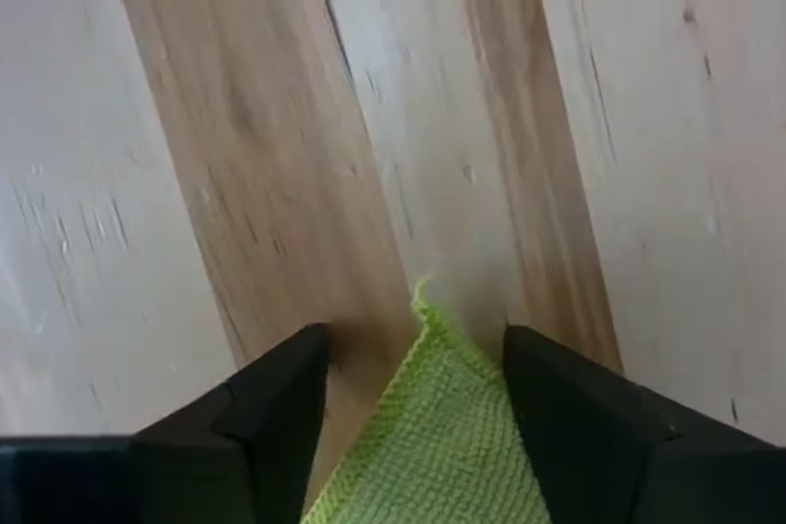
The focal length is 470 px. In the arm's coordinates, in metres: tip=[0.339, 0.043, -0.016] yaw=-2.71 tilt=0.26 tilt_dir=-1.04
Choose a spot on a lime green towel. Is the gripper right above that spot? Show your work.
Lime green towel: at (434, 467)
Spot straight below the gripper: (425, 348)
Error right in the image ≈ 0.003 m
Error up in the image ≈ -0.028 m
Image right, in the arm's axes = (cos(yaw), sin(yaw)) = (cos(-2.71), sin(-2.71)) = (-0.908, -0.418)
Image up, in the arm's axes = (-sin(yaw), cos(yaw)) = (0.418, -0.908)
Move = error right · image right + error up · image up = 0.003 · (-0.908, -0.418) + (-0.028) · (0.418, -0.908) = (-0.014, 0.024) m
New position = tip + move = (0.339, 0.043) + (-0.014, 0.024) = (0.325, 0.067) m
Length of the move = √((-0.014)² + 0.024²) = 0.028 m
Lined up (within 0.02 m)? 0.028 ≥ 0.02, so no
